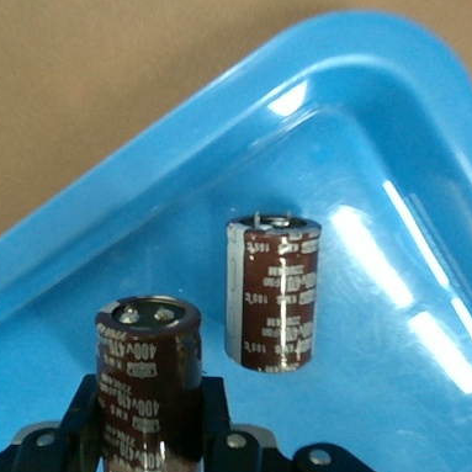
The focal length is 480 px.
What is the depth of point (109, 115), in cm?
16.7
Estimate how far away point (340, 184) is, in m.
0.164
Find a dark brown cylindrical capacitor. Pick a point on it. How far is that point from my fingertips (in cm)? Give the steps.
Where the fingertips would meet: pixel (152, 420), depth ≈ 16.4 cm
Dark brown cylindrical capacitor: pixel (149, 375), depth ≈ 12.7 cm
Ahead = object depth - fingertip depth = 12.7 - 16.4 = -3.7 cm
Right of the fingertips ≈ 0.2 cm
Down from the fingertips ≈ -2.6 cm
Total distance = √(ahead² + right² + down²) = √((-3.7)² + 0.2² + (-2.6)²) = 4.5 cm
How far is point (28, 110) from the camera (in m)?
0.169
